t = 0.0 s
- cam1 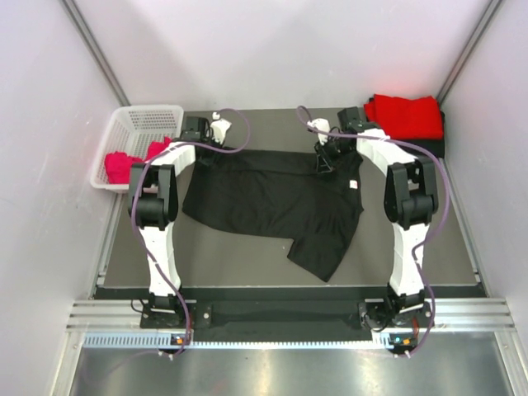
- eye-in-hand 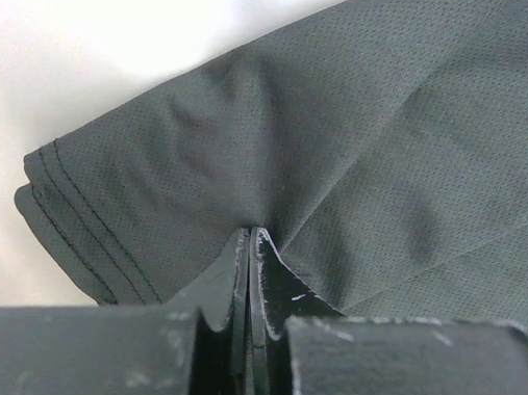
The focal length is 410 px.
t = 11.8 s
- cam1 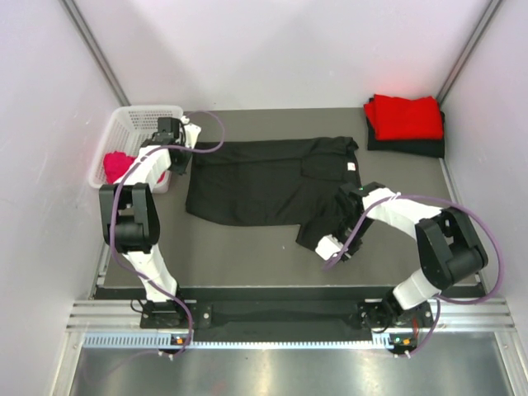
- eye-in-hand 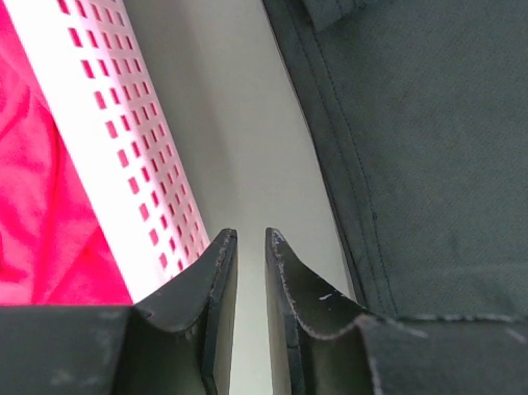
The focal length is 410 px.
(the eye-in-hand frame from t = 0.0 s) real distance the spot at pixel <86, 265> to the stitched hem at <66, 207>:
1.0 inches.
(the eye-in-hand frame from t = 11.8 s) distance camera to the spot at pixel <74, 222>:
8.6 inches.
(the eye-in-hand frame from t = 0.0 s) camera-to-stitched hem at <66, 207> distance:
6.1 inches.
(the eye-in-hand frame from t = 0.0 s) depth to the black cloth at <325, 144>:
5.4 inches.
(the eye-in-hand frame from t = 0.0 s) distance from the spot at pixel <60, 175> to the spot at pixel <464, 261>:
6.0 inches.
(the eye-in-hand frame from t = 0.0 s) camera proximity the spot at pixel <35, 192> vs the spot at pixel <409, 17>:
The spot at pixel <409, 17>.
